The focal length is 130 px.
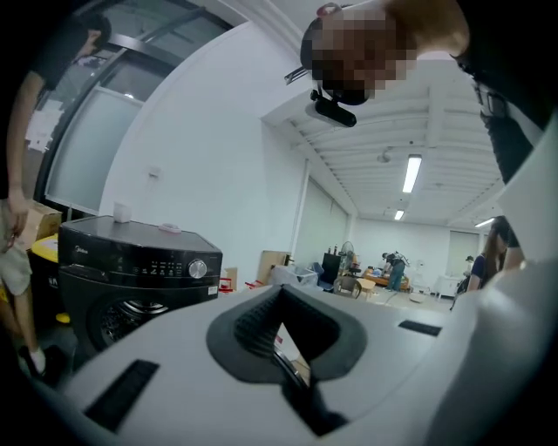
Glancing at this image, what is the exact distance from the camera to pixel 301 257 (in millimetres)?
2486

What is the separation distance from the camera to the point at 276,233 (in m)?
1.75

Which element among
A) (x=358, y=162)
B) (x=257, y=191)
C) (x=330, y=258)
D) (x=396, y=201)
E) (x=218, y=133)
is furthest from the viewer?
(x=396, y=201)

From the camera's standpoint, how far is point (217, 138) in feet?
3.42

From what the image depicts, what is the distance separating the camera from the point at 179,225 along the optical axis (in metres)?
0.91

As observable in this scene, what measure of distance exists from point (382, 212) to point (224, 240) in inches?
203.65

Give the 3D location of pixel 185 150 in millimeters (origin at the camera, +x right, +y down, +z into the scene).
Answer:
(-770, -589, 865)

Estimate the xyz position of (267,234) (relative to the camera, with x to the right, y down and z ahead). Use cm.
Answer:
(-15.1, 16.0, 162.5)

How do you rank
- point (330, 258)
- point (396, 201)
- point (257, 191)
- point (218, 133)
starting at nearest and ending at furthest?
point (218, 133)
point (257, 191)
point (330, 258)
point (396, 201)

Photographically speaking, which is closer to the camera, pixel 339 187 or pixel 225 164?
pixel 225 164

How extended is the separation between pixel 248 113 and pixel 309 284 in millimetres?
2147

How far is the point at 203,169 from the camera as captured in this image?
39.51 inches

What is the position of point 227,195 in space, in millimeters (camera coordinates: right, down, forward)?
(-492, -254, 1201)

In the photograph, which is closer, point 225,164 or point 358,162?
point 225,164

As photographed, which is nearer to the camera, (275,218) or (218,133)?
(218,133)

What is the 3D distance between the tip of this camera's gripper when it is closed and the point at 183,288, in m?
0.42

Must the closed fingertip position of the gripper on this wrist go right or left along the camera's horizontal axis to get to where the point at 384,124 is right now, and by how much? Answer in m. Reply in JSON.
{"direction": "right", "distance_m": 1.253}

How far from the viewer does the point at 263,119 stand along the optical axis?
1361mm

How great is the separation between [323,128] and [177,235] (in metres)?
2.03

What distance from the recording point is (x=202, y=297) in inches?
15.51

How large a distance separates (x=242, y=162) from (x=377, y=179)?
105.97 inches

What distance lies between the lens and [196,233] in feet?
2.38

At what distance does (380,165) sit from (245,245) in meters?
2.53

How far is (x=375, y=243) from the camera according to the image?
14.609ft

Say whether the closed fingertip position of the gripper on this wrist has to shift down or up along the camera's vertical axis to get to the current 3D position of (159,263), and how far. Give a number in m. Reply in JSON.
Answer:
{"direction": "down", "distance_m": 0.065}

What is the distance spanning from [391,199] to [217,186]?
13.114 feet

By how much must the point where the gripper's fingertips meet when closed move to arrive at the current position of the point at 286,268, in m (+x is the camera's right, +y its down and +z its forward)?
(0.086, 0.575, 1.597)
